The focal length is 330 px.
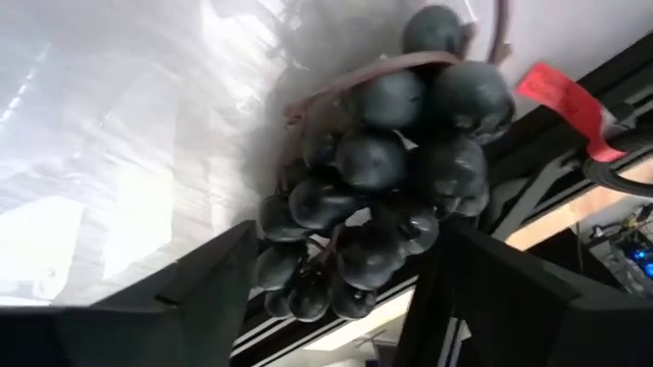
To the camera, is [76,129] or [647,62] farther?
[647,62]

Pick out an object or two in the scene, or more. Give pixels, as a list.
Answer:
- red-tagged cable (561, 97)

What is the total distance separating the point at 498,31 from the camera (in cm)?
10.8

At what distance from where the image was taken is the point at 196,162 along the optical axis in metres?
0.126

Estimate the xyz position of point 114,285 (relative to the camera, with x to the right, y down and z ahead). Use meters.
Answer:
(-0.112, 0.056, 0.175)

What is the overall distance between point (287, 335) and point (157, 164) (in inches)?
7.20

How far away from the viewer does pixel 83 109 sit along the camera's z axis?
3.98 inches

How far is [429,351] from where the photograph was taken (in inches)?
5.66

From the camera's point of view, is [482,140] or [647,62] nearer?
[482,140]

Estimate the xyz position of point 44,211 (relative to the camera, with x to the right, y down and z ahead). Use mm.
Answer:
(-109, 12, 127)

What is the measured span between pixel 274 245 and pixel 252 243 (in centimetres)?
2.8

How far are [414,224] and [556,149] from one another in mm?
96

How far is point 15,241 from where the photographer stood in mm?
135

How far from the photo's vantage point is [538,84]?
132mm

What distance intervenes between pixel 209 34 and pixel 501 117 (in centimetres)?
8.2

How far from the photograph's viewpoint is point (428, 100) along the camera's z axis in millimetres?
86

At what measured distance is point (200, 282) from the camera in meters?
0.066

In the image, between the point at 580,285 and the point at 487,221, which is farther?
the point at 487,221
